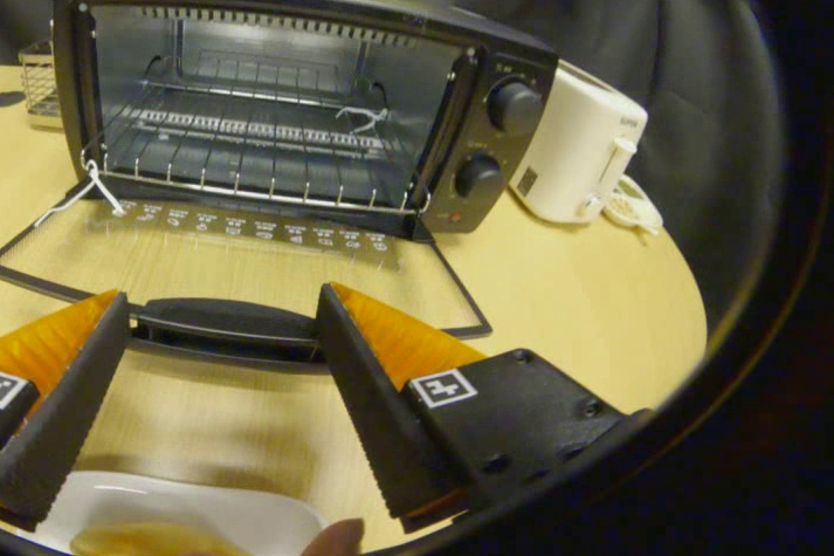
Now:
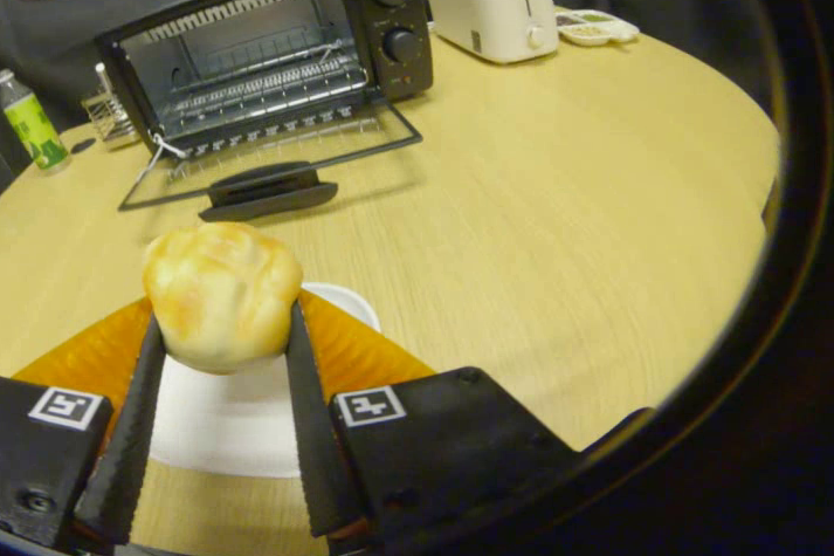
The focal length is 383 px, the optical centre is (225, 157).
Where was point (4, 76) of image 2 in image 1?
out of view
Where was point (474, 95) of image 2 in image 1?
[499, 249]
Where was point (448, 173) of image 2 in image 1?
hidden
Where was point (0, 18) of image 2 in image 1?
out of view
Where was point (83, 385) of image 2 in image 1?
on the gripper
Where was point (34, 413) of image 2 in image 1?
on the gripper
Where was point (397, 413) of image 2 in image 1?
on the gripper
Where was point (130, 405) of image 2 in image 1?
on the gripper
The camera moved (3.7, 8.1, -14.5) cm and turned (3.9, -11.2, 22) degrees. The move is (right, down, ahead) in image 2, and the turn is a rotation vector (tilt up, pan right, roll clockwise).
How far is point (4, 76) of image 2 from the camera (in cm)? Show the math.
Same point in image 1: out of view, so can't triangulate
Estimated depth ≈ 52.0 cm
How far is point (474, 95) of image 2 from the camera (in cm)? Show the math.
Same point in image 1: (499, 249)
Lens distortion: too large to triangulate
Estimated depth ≈ 35.6 cm
